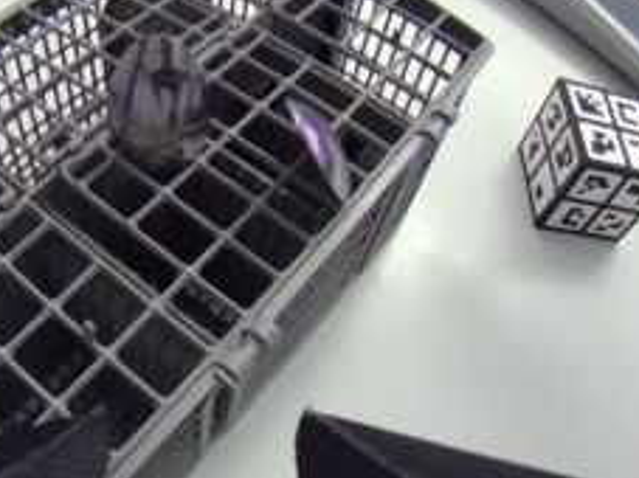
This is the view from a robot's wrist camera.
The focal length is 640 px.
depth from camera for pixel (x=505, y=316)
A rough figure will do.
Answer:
0.31 m
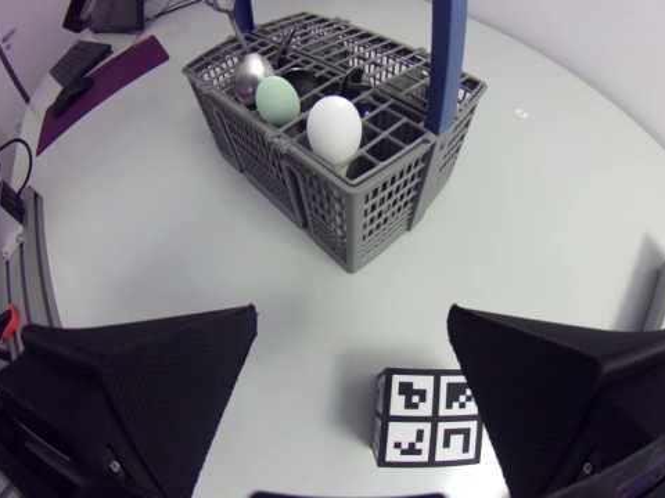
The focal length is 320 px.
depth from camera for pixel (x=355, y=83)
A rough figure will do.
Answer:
0.19 m
